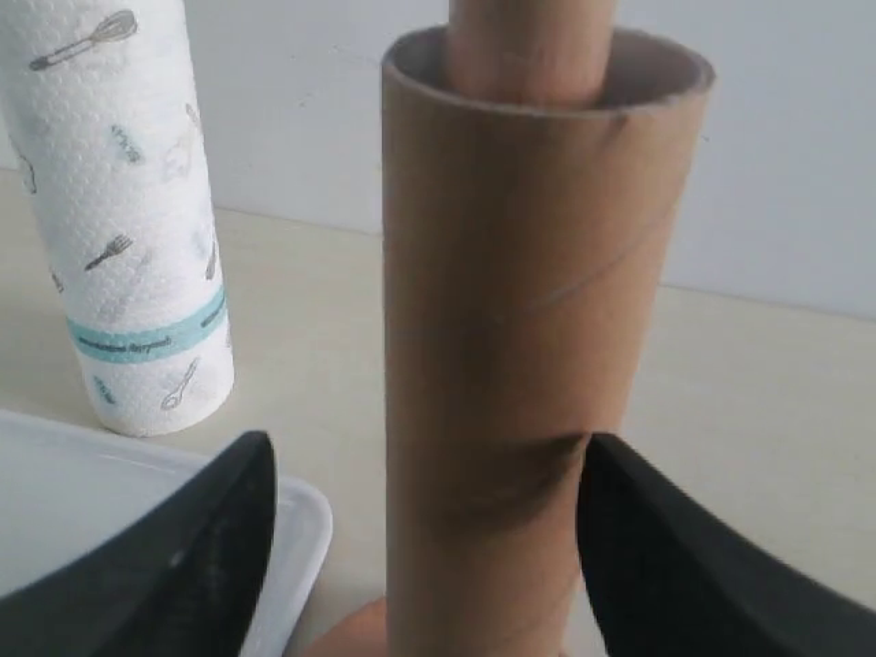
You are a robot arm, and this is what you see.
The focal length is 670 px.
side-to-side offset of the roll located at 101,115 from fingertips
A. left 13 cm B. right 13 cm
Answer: A
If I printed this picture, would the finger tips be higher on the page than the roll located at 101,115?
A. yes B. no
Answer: B
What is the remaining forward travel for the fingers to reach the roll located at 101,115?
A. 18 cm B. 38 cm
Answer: A
